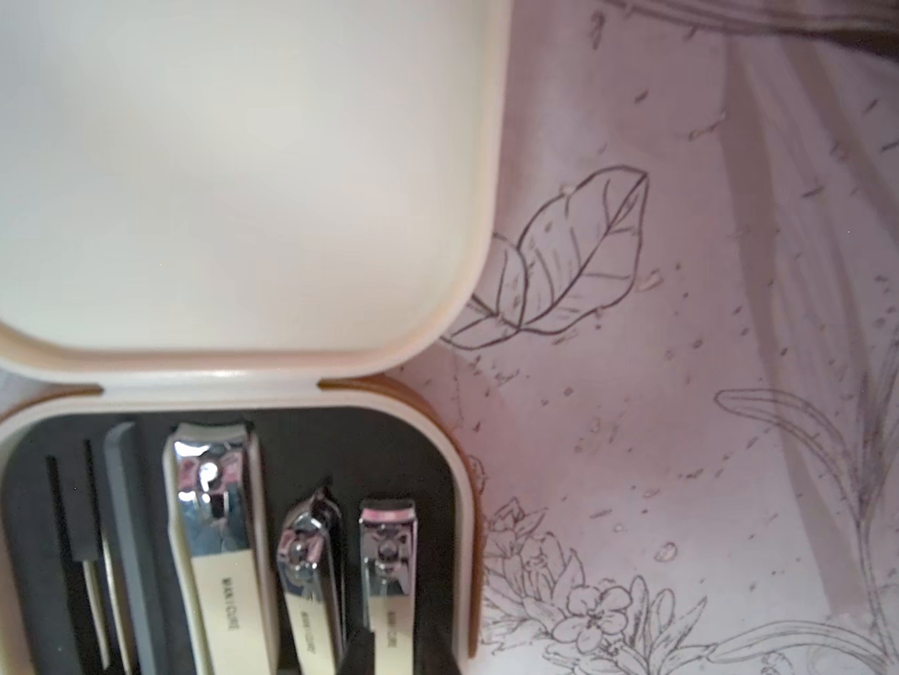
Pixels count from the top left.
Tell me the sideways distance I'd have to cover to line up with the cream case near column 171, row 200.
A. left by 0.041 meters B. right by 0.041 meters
A

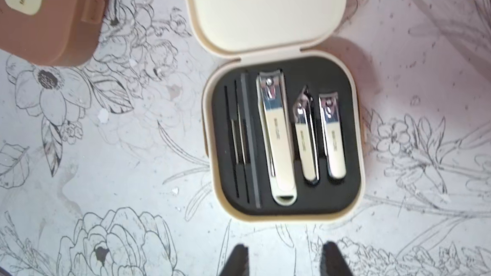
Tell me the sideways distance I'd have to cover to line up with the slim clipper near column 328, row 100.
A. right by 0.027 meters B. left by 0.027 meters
A

